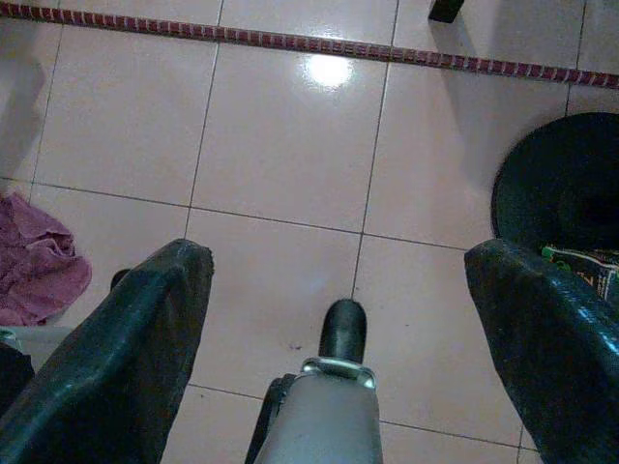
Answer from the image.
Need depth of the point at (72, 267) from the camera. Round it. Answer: 71 centimeters
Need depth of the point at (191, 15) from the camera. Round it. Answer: 71 centimeters
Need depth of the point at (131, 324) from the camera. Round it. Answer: 6 centimeters
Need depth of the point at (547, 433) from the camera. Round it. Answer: 7 centimeters
